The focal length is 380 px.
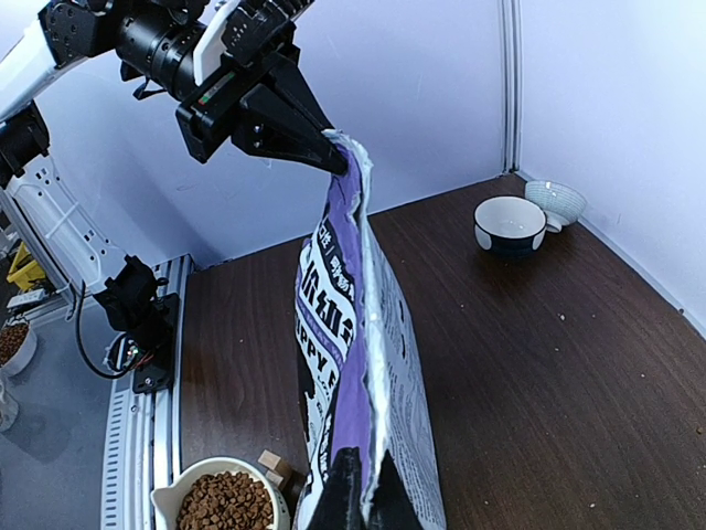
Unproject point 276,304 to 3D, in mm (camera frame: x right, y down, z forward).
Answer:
(-126, 64, 564)

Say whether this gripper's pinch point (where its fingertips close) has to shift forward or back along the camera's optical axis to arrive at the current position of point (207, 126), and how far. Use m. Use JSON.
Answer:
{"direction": "forward", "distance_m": 0.103}

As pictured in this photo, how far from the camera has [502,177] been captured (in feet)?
2.418

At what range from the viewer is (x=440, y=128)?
69.9 cm

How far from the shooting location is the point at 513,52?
2.020ft

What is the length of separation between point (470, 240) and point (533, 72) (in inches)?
14.43

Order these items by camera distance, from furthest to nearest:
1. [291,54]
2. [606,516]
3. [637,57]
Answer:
[637,57] → [606,516] → [291,54]

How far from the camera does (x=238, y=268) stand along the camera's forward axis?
2.116ft

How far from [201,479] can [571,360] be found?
45.0 cm

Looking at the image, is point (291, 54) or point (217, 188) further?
point (217, 188)

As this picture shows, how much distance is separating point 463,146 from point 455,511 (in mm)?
663

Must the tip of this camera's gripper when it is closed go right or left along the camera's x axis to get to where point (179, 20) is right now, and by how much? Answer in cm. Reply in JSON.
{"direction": "left", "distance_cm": 12.7}

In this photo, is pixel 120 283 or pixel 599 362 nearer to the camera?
pixel 599 362

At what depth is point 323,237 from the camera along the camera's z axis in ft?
0.793

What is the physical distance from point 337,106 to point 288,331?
0.390m

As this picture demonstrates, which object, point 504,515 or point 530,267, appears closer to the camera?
point 504,515

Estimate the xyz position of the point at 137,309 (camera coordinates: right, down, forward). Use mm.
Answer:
(-304, 65, 450)

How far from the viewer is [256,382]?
45.8 cm

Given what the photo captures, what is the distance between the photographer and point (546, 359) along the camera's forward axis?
410 millimetres

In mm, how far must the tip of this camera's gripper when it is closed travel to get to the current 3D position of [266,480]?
277

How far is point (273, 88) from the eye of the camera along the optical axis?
0.700 ft

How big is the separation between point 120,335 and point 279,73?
1.851ft

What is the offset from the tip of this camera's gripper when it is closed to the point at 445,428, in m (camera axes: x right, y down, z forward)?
(0.092, 0.126, 0.281)

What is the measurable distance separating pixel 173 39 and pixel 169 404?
1.456 ft

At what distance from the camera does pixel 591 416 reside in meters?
0.340

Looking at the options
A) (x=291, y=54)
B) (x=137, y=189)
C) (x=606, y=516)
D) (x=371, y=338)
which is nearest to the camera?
(x=371, y=338)

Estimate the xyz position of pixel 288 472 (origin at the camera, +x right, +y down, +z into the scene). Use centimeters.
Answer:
(-7.4, 22.2, 35.1)
